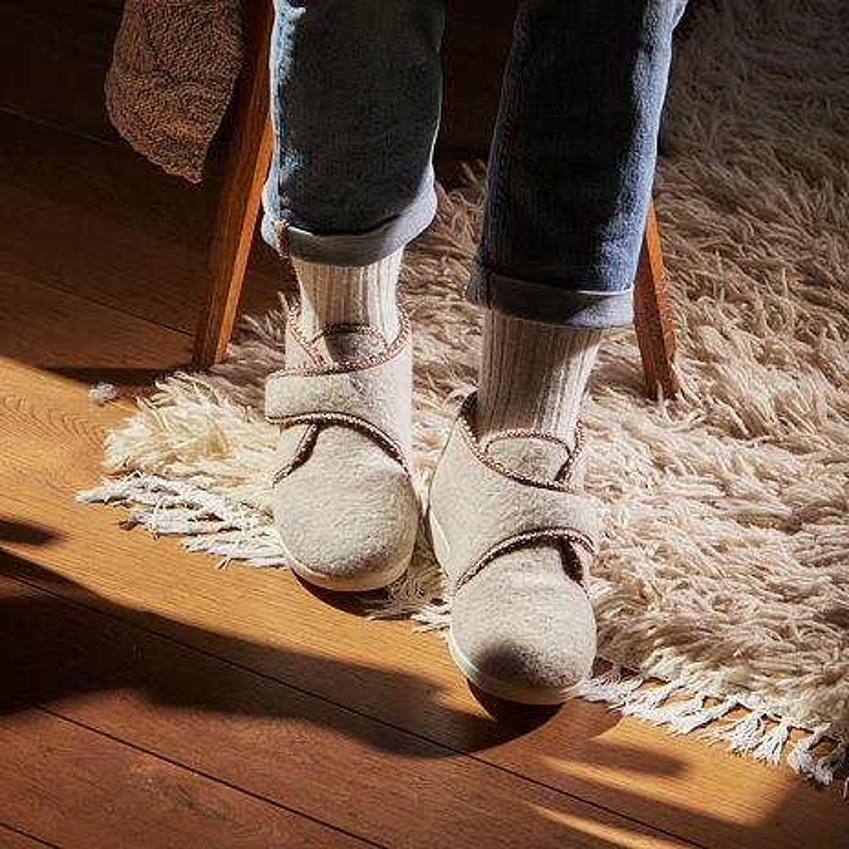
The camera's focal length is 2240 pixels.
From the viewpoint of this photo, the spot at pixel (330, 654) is 1.69 m away.
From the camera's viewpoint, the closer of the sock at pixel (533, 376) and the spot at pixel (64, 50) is the sock at pixel (533, 376).
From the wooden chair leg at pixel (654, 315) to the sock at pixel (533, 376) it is 0.27 m.
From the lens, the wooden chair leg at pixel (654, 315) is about 1.92 m away.
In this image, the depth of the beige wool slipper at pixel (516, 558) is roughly 1.67 m.
